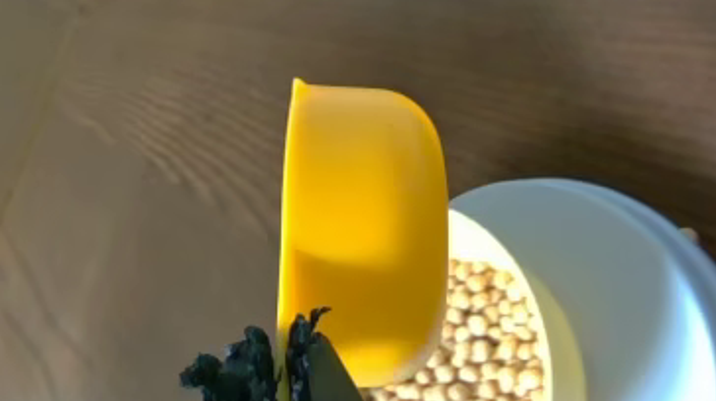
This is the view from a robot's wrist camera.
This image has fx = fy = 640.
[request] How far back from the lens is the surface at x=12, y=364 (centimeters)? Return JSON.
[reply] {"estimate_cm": 68}
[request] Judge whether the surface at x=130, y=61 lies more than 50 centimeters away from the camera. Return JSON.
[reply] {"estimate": true}
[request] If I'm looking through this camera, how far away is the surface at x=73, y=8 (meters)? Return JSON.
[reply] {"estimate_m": 0.84}
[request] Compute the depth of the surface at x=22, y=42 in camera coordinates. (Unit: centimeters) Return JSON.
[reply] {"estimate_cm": 81}
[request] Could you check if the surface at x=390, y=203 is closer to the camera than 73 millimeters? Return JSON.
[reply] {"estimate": false}
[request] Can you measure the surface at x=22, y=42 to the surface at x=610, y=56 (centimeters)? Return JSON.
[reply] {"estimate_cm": 78}
